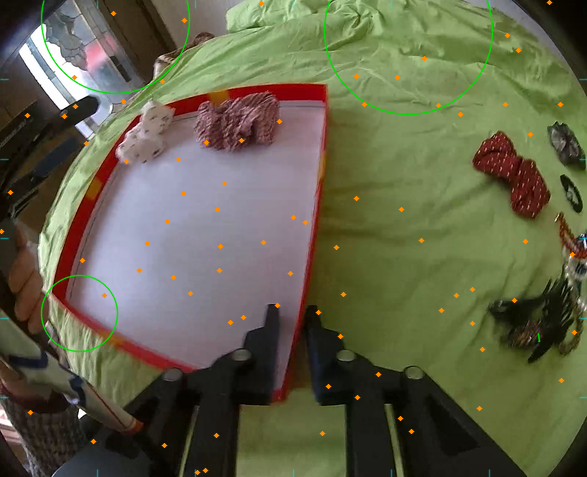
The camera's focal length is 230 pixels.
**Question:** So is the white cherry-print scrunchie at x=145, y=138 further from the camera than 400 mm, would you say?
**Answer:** Nope.

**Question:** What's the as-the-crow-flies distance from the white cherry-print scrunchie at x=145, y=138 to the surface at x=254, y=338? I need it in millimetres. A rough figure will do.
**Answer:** Just about 231 mm.

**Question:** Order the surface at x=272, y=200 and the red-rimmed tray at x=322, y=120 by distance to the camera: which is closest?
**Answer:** Going with the surface at x=272, y=200.

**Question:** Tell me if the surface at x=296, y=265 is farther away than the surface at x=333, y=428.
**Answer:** Yep.

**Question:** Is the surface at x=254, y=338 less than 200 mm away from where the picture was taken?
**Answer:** Yep.

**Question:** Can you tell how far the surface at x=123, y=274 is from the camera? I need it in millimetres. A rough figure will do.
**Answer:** I'd estimate 153 mm.

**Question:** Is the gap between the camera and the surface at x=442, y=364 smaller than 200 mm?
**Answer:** Yep.

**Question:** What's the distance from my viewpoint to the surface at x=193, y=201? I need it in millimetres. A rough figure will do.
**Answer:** Approximately 168 mm.

